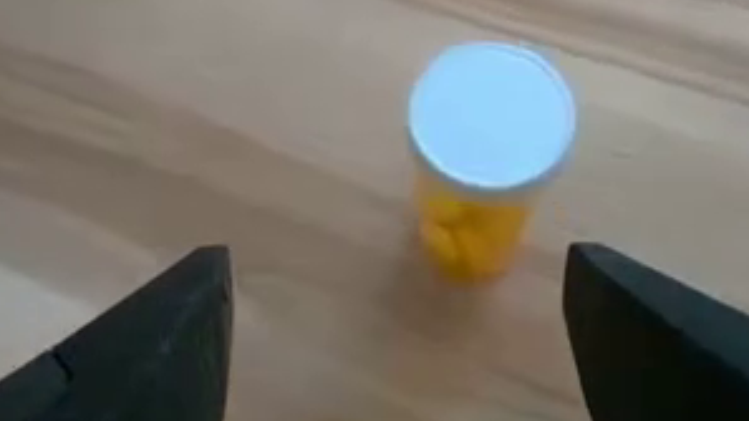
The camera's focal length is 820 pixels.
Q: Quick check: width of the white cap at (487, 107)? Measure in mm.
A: 26 millimeters
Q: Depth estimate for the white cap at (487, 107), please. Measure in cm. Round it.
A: 13 centimeters
